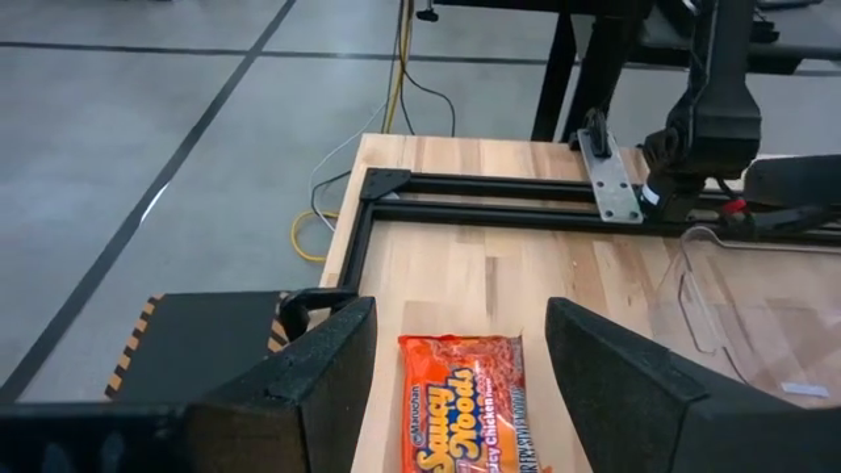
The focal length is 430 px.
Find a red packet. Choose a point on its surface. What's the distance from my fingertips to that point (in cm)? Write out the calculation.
Where the fingertips would meet: at (463, 315), depth ≈ 11.0 cm
Red packet: at (463, 400), depth ≈ 35.7 cm
Forward = object depth - fingertip depth = 35.7 - 11.0 = 24.7 cm
Right of the fingertips ≈ 2.3 cm
Down from the fingertips ≈ 11.5 cm
Straight-line distance = √(forward² + right² + down²) = √(24.7² + 2.3² + 11.5²) = 27.3 cm
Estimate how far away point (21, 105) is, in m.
2.212
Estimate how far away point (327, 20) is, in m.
2.936
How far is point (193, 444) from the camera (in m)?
0.037
